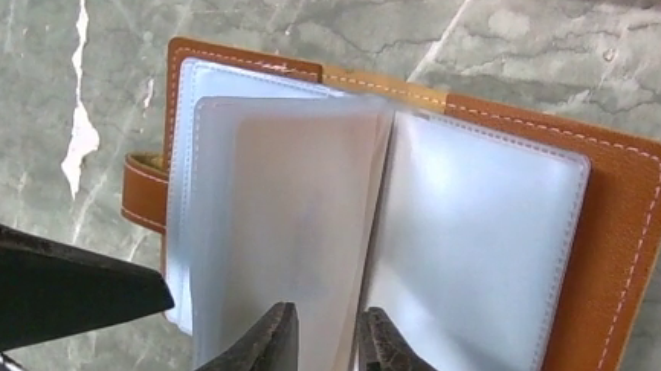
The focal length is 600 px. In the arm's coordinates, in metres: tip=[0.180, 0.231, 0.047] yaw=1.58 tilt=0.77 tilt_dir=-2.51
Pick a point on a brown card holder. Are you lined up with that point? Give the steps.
Brown card holder: at (635, 171)
Going straight down, the gripper lands at: (380, 284)
Error right in the picture ≈ 0.061 m
Error up in the picture ≈ 0.039 m
Picture right, in the arm's axes = (cos(yaw), sin(yaw)) = (cos(1.58), sin(1.58)) = (-0.009, 1.000)
Picture up, in the arm's axes = (-sin(yaw), cos(yaw)) = (-1.000, -0.009)
Move = error right * picture right + error up * picture up = 0.061 * (-0.009, 1.000) + 0.039 * (-1.000, -0.009) = (-0.040, 0.061) m
Goal = tip + move = (0.180, 0.231) + (-0.040, 0.061) = (0.140, 0.292) m
Distance to move = sqrt((-0.040)^2 + 0.061^2) = 0.073 m
Lined up (within 0.02 m)? 0.073 >= 0.02, so no
